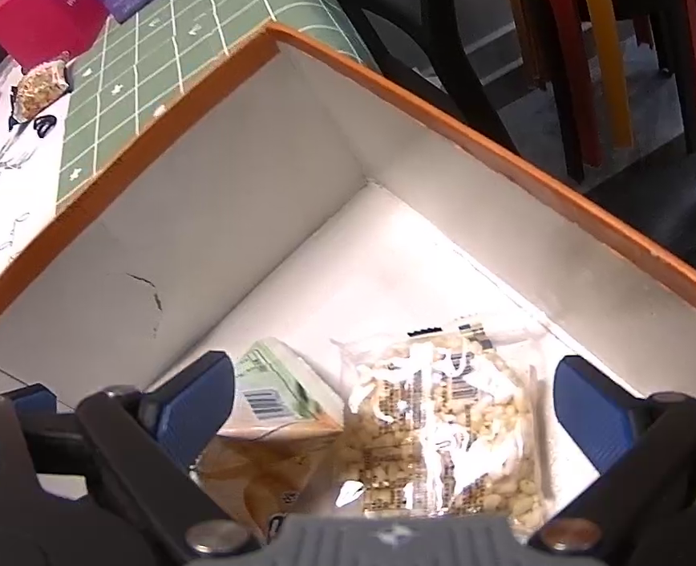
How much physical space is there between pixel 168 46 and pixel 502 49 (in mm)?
887

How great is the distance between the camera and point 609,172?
3.560 feet

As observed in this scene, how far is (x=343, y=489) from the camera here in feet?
0.74

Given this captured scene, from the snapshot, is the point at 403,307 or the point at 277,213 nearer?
the point at 403,307

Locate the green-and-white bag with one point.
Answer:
[277, 392]

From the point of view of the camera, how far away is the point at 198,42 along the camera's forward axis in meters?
0.52

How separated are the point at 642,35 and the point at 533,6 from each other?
427mm

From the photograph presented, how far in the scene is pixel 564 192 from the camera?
0.14 metres

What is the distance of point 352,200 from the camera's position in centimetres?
32.6

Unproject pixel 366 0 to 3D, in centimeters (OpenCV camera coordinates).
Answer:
(1.9, -34.6, 68.6)

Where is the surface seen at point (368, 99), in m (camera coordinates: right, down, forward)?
(0.007, -0.066, 0.210)

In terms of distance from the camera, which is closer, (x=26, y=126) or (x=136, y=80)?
(x=136, y=80)

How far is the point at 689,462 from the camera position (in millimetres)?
73

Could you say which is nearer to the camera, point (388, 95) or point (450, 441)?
point (388, 95)

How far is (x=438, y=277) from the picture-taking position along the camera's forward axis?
0.916ft

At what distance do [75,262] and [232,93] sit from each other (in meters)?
0.10

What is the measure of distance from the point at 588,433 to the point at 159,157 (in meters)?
0.21

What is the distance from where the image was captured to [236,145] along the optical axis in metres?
0.27
